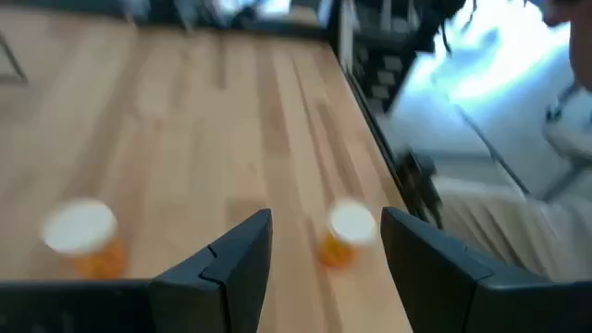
Tell me the width of the small orange medicine bottle near <350, 236> in the real world. A rough figure will do. -> 40 millimeters
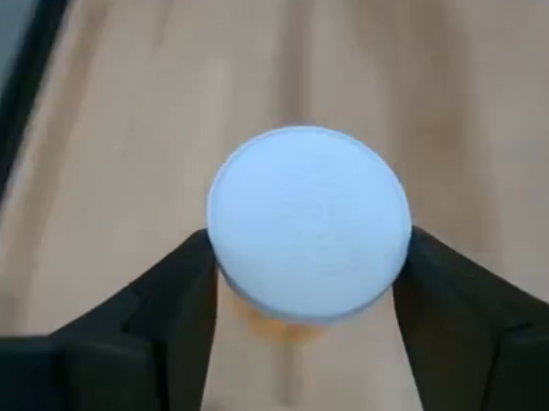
Tell me the width of the white cap in the real world. A rough figure will do. -> 42 millimeters
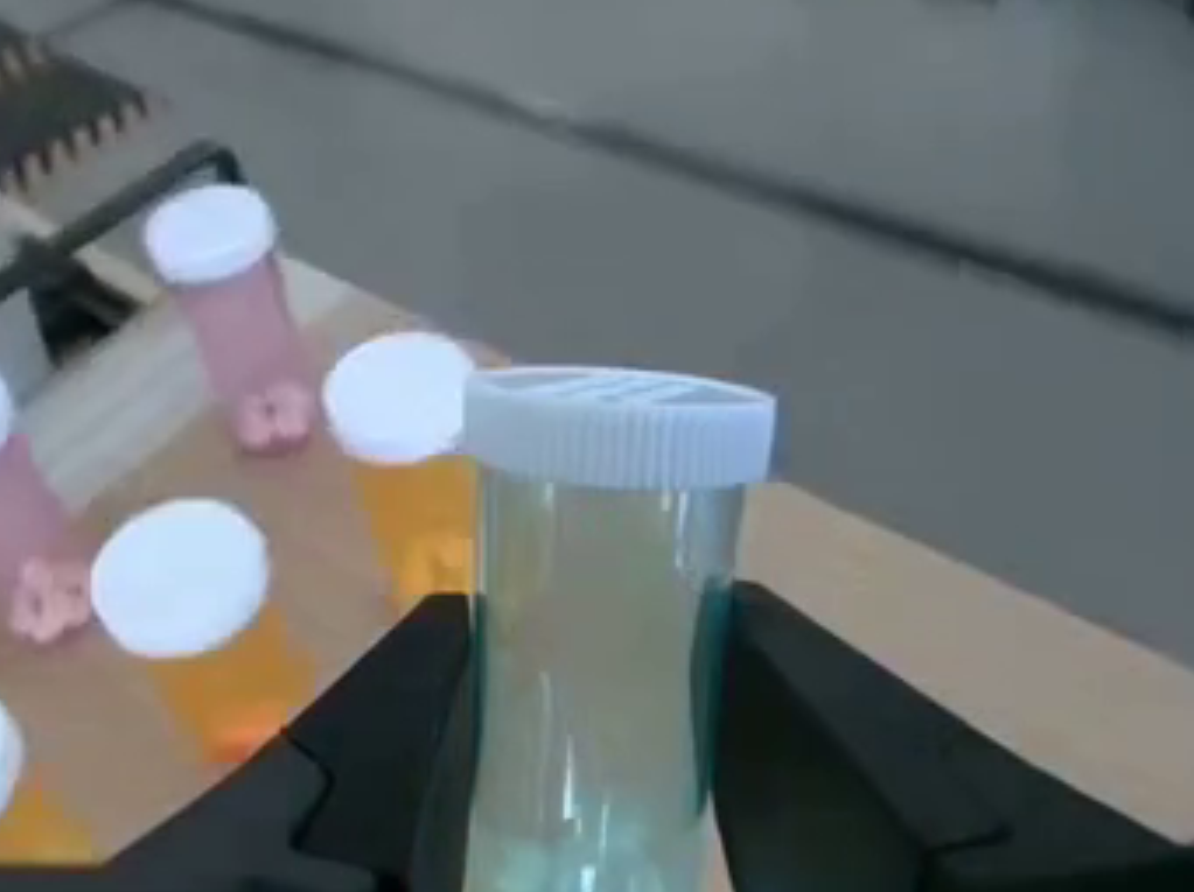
Tell me the width of the pale round cap near <180, 575> in the real world. A rough figure will do. -> 27 millimeters
